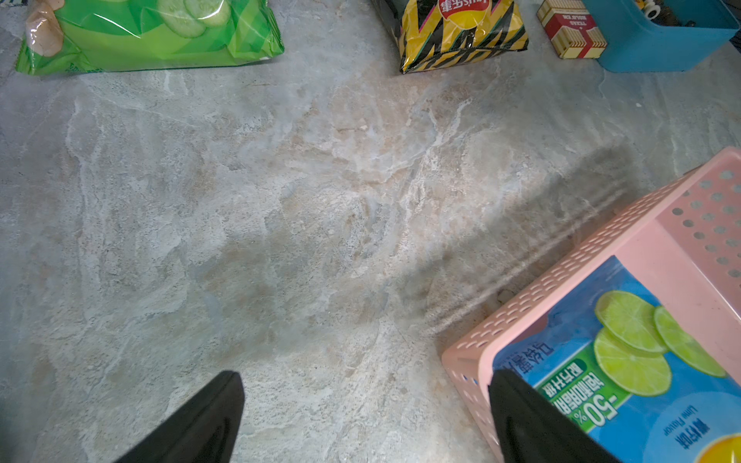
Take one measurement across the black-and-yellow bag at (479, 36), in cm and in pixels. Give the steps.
Actual span: about 17.1 cm
Opposite edges: (393, 36), (527, 36)
Span in pixels = 527 - 393 = 134 px
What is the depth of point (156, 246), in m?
0.218
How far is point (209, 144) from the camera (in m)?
0.256
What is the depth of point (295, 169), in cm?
26.1
